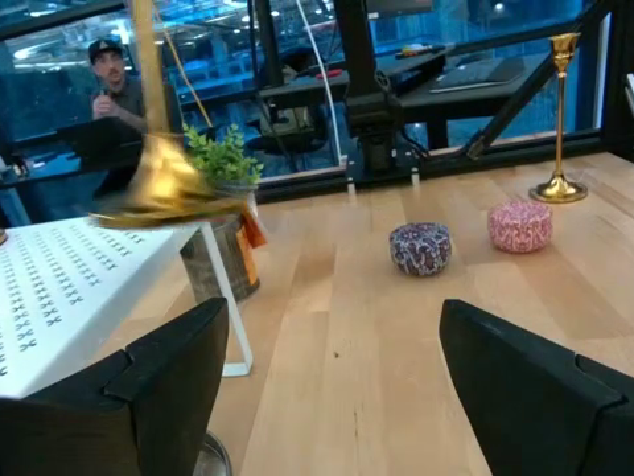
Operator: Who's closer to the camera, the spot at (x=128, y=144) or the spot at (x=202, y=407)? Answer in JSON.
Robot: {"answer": "spot at (x=202, y=407)"}
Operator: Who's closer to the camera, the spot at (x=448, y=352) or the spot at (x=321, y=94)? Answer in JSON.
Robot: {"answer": "spot at (x=448, y=352)"}
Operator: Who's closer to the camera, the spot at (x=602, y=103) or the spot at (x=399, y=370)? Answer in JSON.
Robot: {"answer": "spot at (x=399, y=370)"}
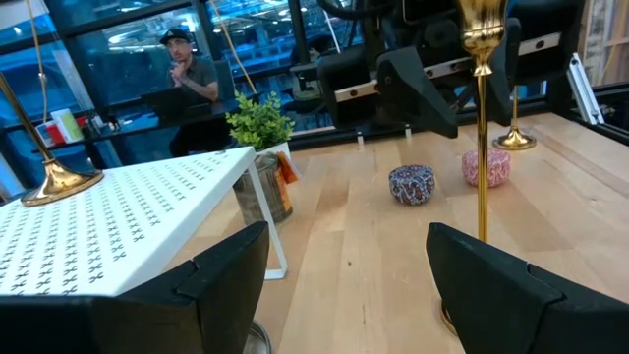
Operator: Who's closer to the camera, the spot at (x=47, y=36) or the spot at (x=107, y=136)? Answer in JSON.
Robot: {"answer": "spot at (x=107, y=136)"}
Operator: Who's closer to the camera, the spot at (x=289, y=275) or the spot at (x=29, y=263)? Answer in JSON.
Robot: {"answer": "spot at (x=29, y=263)"}
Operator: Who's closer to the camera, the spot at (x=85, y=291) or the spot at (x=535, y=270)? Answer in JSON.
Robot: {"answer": "spot at (x=535, y=270)"}
